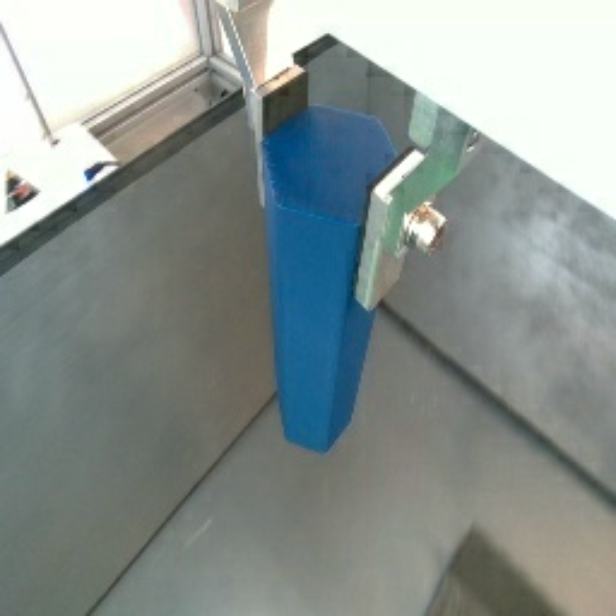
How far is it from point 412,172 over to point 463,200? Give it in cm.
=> roughly 35.5 cm
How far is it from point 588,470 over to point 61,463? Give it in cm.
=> roughly 47.4 cm
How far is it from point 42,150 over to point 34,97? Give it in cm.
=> roughly 37.6 cm
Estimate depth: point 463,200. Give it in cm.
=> roughly 42.0 cm
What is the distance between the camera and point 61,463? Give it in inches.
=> roughly 11.9 in
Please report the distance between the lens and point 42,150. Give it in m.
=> roughly 0.426 m
